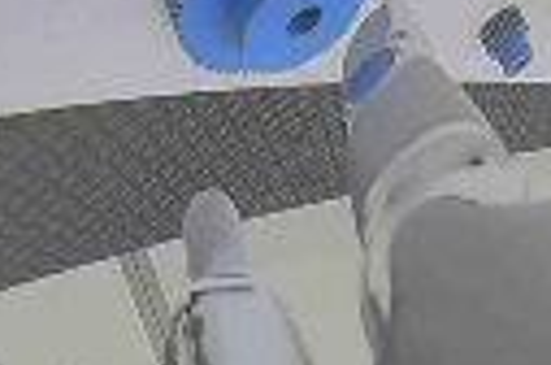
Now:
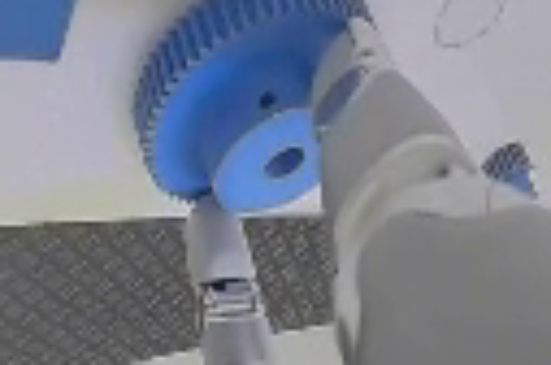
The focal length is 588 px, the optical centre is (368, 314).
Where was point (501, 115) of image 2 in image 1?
out of view
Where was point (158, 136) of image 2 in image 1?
[188, 4]
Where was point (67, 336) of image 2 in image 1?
[96, 220]
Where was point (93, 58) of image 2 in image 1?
out of view
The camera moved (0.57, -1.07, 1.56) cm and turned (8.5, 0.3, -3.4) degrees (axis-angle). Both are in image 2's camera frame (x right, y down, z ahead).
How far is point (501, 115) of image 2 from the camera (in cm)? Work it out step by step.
In image 1: out of view, so can't triangulate
Depth ≈ 22.2 cm
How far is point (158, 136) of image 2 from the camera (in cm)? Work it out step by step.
In image 1: (188, 4)
Lens distortion: too large to triangulate
Depth ≈ 11.8 cm
